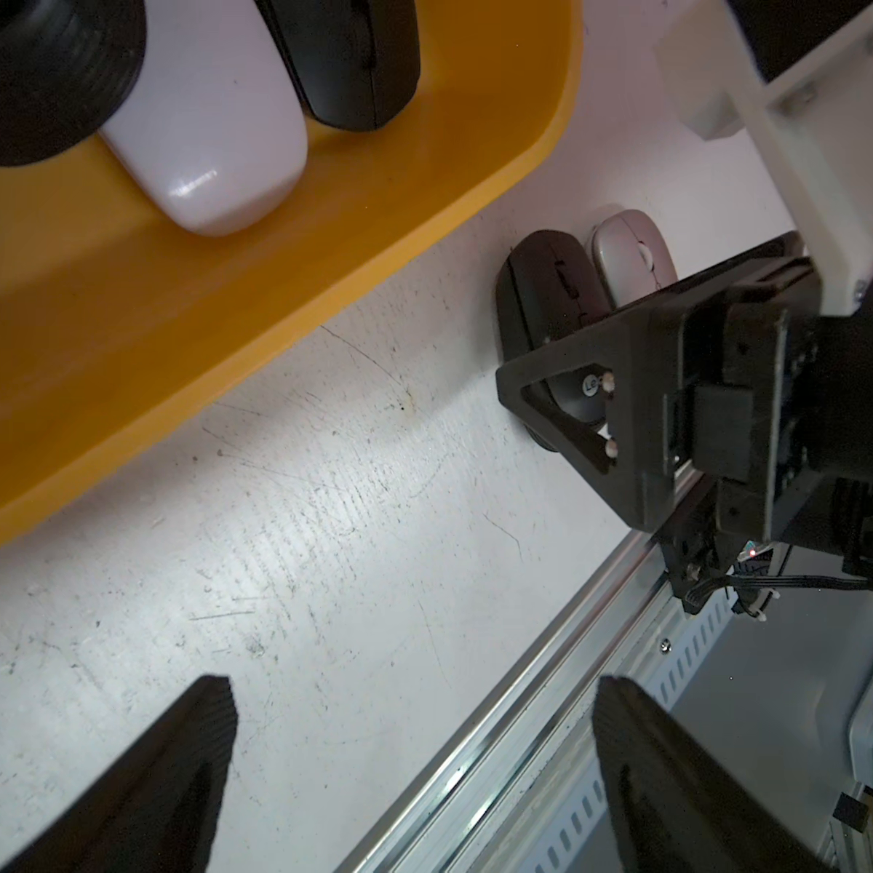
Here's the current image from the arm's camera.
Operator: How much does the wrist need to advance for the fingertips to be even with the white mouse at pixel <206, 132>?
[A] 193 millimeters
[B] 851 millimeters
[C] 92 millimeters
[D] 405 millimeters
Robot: [C] 92 millimeters
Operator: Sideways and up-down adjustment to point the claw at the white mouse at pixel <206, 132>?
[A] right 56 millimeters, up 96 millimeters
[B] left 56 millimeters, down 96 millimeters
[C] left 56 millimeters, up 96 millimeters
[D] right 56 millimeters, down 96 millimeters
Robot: [C] left 56 millimeters, up 96 millimeters
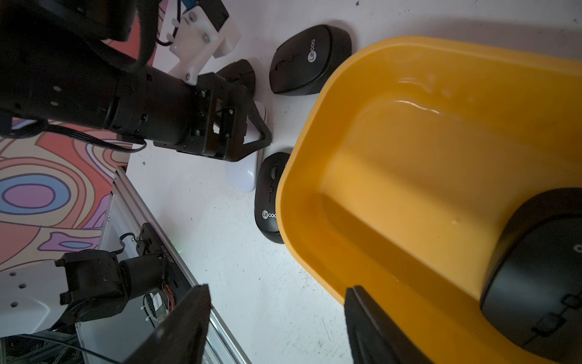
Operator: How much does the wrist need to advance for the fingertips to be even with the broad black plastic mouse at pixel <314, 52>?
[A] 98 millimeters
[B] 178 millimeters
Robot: [B] 178 millimeters
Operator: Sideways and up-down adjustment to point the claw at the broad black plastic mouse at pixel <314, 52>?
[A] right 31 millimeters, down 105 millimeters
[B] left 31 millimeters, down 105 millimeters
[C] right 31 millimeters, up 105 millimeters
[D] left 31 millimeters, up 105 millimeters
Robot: [C] right 31 millimeters, up 105 millimeters
